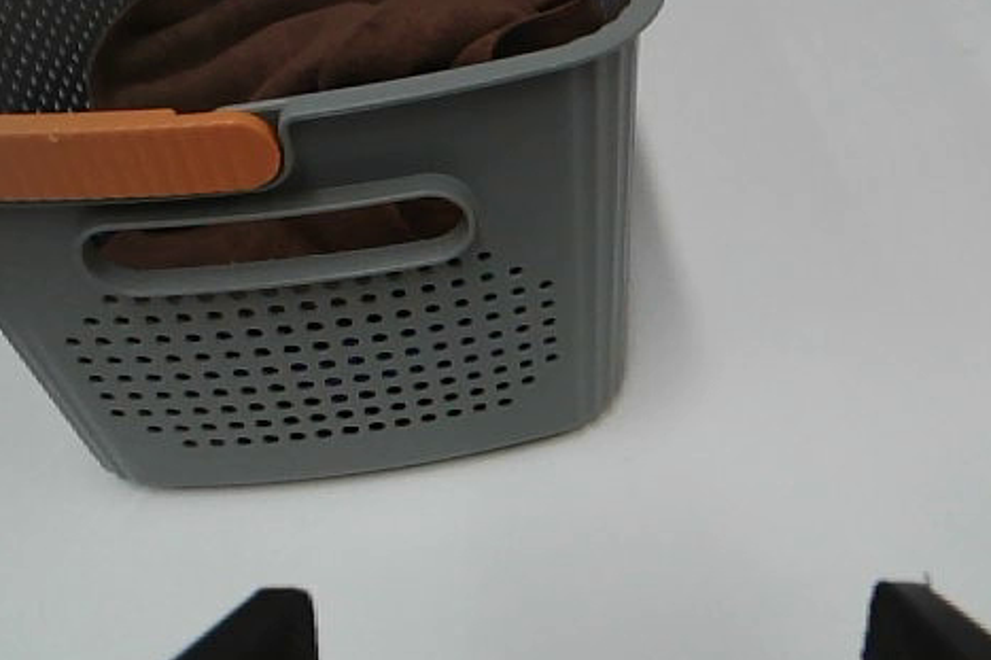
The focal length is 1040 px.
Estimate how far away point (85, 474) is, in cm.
45.2
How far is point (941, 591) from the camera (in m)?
0.402
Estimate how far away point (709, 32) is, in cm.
66.3
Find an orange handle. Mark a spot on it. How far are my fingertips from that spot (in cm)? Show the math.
Where the fingertips would meet: at (585, 659), depth ≈ 12.1 cm
Orange handle: at (92, 149), depth ≈ 29.0 cm
Forward = object depth − fingertip depth = 29.0 − 12.1 = 16.9 cm
Right of the fingertips ≈ -13.5 cm
Down from the fingertips ≈ -9.6 cm
Straight-line distance = √(forward² + right² + down²) = √(16.9² + (-13.5)² + (-9.6)²) = 23.7 cm
